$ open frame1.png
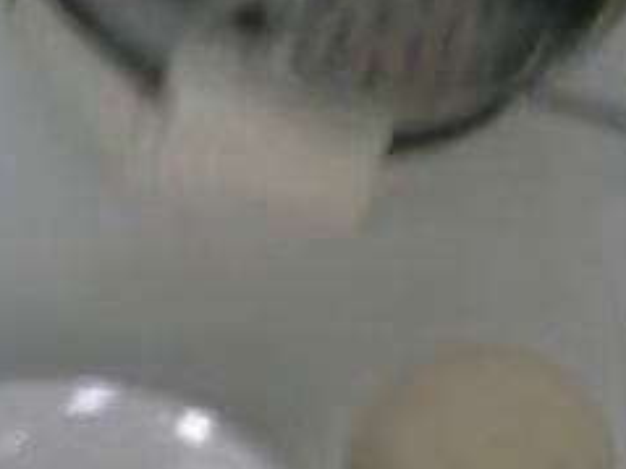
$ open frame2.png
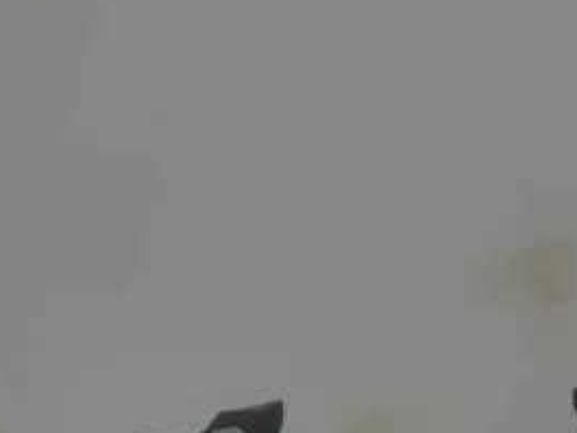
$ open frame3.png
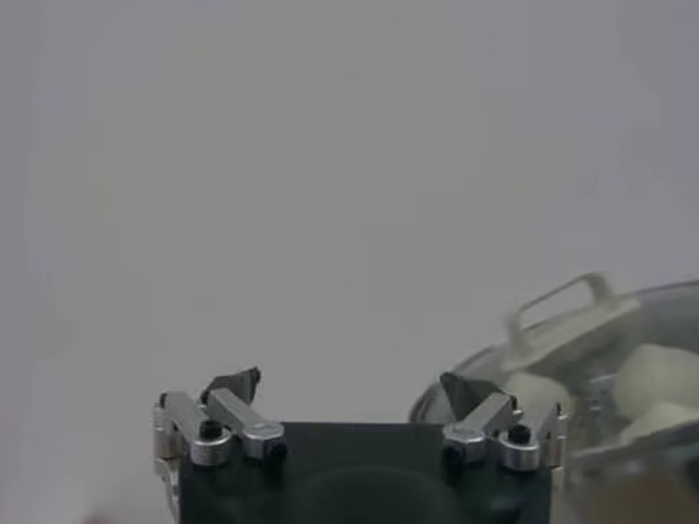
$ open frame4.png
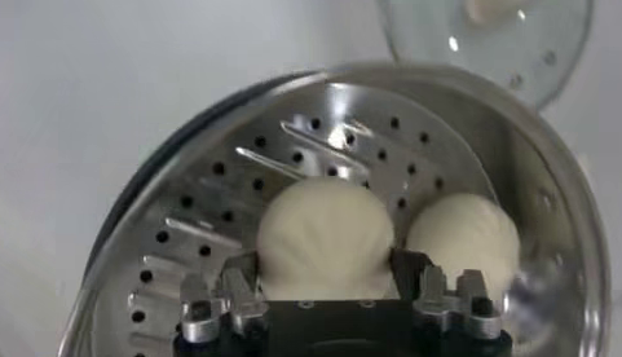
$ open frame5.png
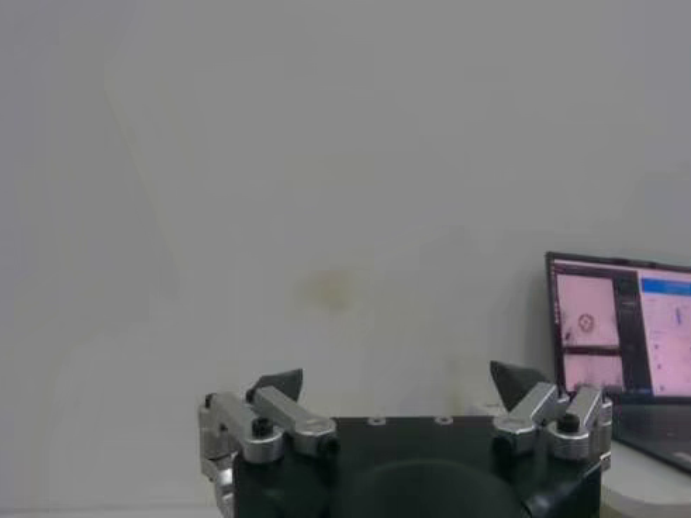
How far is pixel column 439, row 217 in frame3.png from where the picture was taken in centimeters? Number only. 69.1
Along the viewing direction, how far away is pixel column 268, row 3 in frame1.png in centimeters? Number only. 39.5
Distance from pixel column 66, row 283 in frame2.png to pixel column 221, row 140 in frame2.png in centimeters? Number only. 20.0
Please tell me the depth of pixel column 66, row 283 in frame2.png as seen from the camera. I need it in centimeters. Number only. 71.7
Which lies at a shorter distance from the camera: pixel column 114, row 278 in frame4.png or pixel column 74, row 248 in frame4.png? pixel column 114, row 278 in frame4.png
